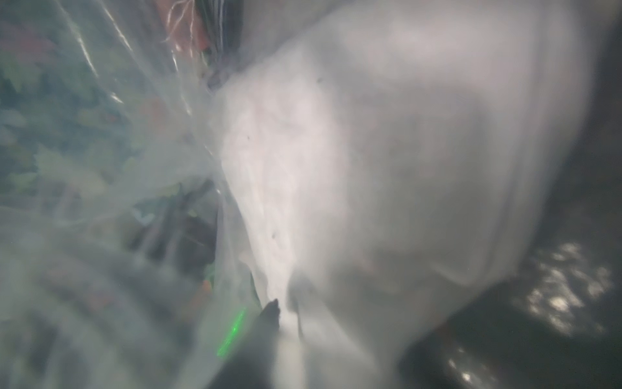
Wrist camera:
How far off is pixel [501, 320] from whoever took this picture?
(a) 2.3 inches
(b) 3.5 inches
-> (a)
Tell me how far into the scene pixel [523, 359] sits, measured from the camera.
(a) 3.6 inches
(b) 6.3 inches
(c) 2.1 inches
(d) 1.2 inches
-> (c)
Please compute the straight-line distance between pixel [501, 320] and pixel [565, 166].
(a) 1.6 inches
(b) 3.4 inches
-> (a)
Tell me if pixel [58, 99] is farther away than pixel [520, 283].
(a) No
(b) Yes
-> (b)
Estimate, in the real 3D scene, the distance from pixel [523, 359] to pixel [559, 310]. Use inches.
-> 0.6 inches.
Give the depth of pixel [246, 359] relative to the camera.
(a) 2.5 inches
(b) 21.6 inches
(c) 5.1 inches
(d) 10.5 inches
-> (a)
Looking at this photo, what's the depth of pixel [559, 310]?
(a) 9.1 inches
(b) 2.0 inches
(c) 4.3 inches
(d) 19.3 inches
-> (b)
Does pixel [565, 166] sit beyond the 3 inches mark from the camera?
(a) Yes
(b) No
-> (b)
